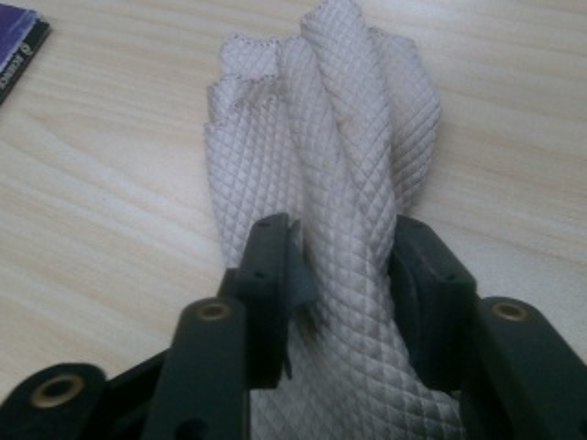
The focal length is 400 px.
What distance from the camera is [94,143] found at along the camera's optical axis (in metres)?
0.144

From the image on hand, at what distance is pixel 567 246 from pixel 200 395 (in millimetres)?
107

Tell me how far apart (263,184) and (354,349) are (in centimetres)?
4.5

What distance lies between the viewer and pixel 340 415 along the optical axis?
7.5cm

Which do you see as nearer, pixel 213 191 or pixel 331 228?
pixel 331 228

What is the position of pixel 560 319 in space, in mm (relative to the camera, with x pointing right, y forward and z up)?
(70, 103, -26)

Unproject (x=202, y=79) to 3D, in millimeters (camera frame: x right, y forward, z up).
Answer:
(-34, 148, 52)

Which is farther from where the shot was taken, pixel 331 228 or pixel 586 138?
pixel 586 138

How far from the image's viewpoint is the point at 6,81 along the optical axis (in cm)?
15.6

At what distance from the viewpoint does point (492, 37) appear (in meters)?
0.136

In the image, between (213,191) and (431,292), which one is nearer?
(431,292)

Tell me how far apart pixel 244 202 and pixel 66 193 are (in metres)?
0.077

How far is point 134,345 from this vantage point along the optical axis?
0.117 meters

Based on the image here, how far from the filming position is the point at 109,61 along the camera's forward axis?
0.518ft

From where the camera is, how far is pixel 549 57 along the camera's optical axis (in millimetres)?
131

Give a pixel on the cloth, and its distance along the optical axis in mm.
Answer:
(334, 156), 85 mm

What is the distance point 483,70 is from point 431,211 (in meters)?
0.055

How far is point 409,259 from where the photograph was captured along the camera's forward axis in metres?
0.075
